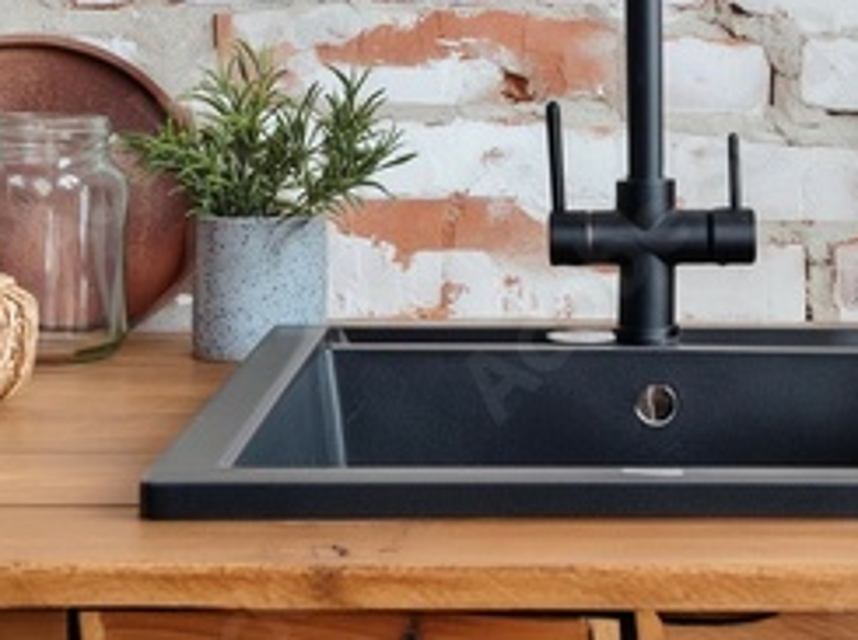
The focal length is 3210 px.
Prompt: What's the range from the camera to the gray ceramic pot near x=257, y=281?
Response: In this image, the depth of the gray ceramic pot near x=257, y=281 is roughly 204.7 centimeters.

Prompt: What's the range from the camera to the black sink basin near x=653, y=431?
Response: In this image, the depth of the black sink basin near x=653, y=431 is roughly 200.3 centimeters.

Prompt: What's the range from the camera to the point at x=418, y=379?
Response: In this image, the depth of the point at x=418, y=379 is roughly 201.6 centimeters.

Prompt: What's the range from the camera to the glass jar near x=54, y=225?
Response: In this image, the depth of the glass jar near x=54, y=225 is roughly 206.9 centimeters.

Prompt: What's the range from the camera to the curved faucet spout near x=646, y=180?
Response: In this image, the depth of the curved faucet spout near x=646, y=180 is roughly 199.6 centimeters.

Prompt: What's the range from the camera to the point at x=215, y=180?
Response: In this image, the depth of the point at x=215, y=180 is roughly 204.7 centimeters.

